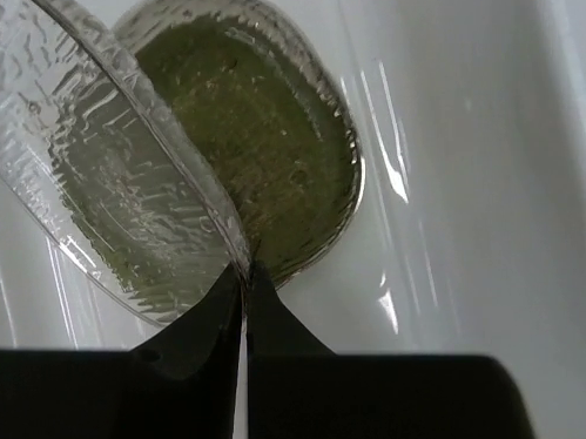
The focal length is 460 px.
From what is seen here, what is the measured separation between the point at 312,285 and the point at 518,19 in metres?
0.198

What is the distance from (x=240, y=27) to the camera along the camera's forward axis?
0.239m

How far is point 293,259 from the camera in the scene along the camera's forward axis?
0.800 feet

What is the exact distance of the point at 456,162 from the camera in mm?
277

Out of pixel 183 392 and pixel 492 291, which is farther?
pixel 492 291

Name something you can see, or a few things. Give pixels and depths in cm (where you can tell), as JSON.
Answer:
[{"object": "green plate", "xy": [278, 154], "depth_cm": 24.9}, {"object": "clear glassy plate", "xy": [67, 142]}]

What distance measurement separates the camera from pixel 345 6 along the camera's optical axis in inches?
11.01

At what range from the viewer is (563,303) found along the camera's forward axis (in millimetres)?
273

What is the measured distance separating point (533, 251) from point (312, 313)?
0.442 feet

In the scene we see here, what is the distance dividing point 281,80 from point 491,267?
6.43 inches

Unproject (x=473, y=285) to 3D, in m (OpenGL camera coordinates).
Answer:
(0.107, -0.039, -0.278)

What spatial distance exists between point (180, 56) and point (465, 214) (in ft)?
0.615

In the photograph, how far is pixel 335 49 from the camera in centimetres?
28.2

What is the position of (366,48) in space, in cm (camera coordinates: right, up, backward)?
(4.4, 10.2, -27.8)

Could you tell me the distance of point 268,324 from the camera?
92 millimetres

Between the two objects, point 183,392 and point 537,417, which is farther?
point 537,417

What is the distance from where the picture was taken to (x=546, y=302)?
274mm

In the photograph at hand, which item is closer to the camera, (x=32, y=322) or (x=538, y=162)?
(x=538, y=162)
